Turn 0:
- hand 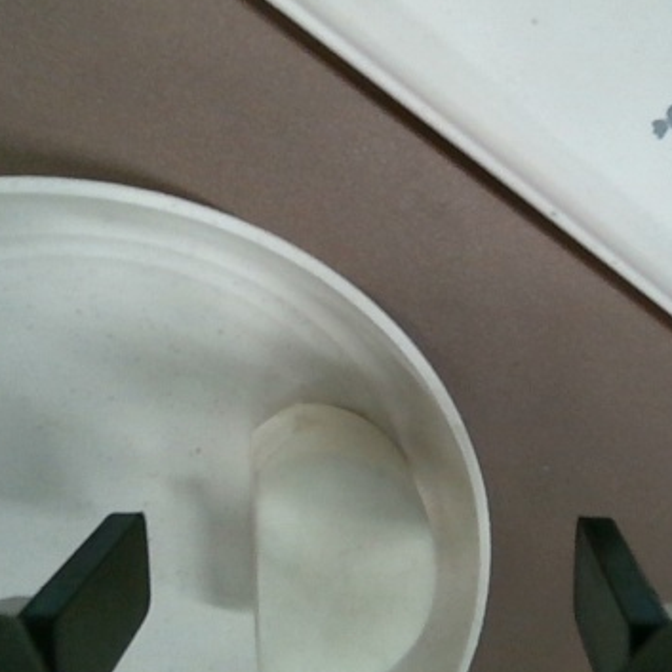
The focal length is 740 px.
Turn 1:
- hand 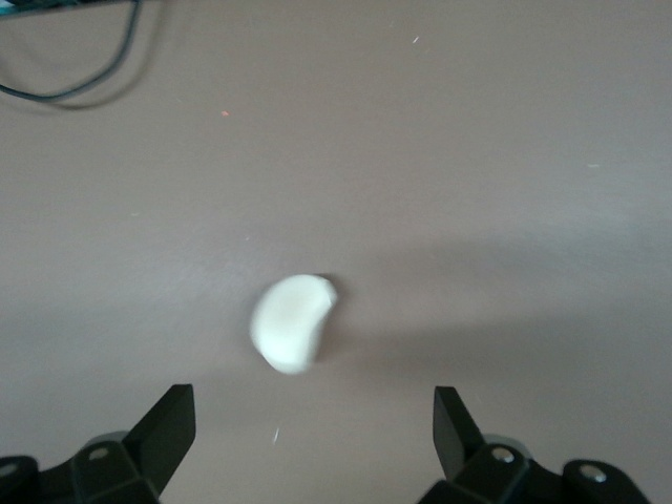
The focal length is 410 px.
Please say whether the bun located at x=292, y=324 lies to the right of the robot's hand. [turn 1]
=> no
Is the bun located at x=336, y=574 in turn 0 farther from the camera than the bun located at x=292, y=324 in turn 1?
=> no
